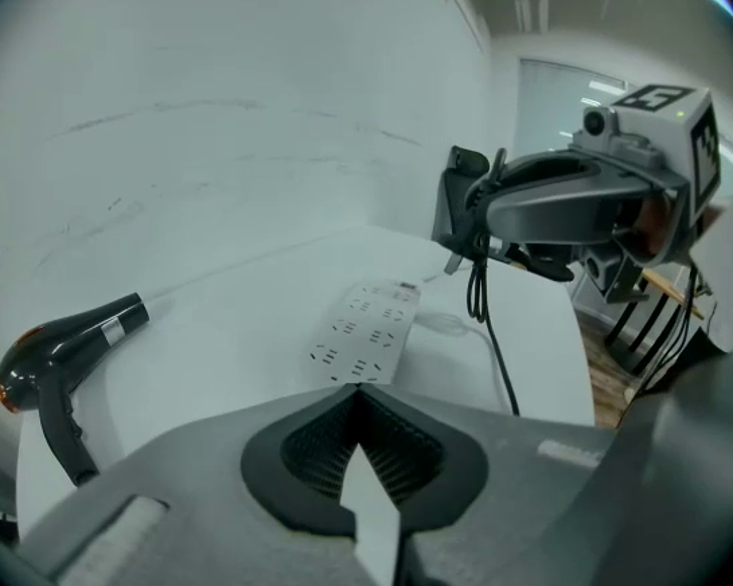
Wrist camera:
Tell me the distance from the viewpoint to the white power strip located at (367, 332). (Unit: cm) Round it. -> Around 21cm.
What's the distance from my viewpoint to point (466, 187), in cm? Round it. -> Around 111cm.
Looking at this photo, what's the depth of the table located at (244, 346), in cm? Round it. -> Around 21cm.
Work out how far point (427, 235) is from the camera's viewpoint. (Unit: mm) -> Around 1152mm.
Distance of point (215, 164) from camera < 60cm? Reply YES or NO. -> YES.
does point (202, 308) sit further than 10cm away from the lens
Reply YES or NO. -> YES.
